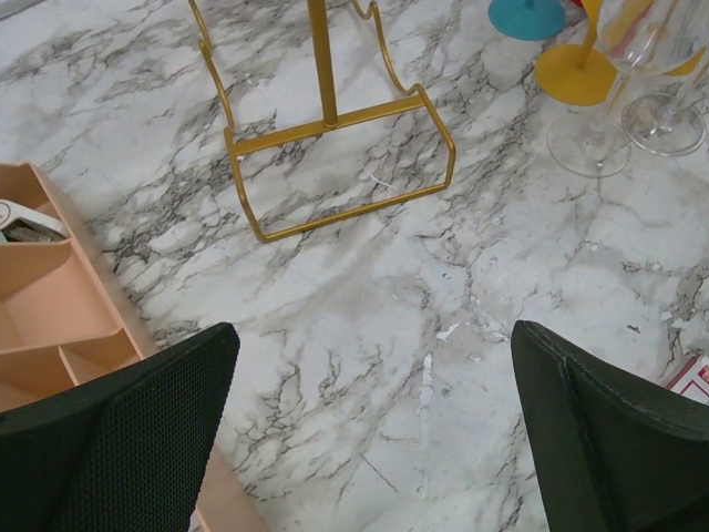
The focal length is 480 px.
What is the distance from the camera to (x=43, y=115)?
1.465 feet

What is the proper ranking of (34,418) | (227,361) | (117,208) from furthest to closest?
(117,208), (227,361), (34,418)

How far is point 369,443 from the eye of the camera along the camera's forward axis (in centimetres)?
29.7

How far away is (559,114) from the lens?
1.306ft

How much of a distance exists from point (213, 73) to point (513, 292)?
0.31 meters

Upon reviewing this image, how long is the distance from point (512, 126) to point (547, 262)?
0.13 metres

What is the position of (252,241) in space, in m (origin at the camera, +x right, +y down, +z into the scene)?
(-0.076, -0.019, 0.369)

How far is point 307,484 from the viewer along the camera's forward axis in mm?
291

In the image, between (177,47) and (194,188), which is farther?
(177,47)

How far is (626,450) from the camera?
7.4 centimetres

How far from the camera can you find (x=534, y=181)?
0.37 meters

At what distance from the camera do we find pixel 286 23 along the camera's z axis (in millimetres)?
476

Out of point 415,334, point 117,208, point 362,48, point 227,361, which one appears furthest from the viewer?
point 362,48

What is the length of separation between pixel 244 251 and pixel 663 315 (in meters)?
0.30

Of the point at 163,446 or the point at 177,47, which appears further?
the point at 177,47

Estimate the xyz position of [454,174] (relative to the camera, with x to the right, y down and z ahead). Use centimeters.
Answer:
(8.1, -7.3, 38.0)

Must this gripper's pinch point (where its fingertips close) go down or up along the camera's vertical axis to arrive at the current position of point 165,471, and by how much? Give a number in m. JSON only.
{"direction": "down", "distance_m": 0.024}

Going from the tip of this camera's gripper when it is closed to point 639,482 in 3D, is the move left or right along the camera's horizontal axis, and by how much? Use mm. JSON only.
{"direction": "right", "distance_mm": 38}

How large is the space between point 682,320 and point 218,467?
12.39 inches

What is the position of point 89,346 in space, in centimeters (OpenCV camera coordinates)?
(-15.3, 4.6, 28.9)

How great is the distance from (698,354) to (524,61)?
28.9 cm

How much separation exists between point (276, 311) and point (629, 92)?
0.36 metres

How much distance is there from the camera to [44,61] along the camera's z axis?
1.571 ft

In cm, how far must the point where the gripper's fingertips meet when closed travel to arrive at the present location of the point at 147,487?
7.3

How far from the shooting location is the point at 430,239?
1.169 feet

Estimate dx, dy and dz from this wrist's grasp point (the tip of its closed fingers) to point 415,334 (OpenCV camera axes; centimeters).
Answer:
(3.6, 2.6, 17.6)

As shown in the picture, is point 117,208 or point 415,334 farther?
point 117,208
